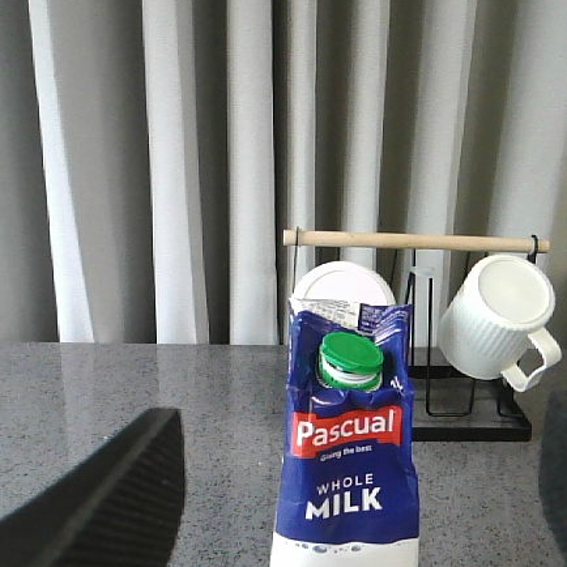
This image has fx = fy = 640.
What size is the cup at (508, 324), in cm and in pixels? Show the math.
Actual size ~ 11.4 cm
Opposite edges: (476, 378), (541, 272)
Size in the image = sqrt((541 - 476)**2 + (378 - 272)**2) = 124 px
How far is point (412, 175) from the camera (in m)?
0.734
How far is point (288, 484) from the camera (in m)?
0.290
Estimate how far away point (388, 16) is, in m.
0.654
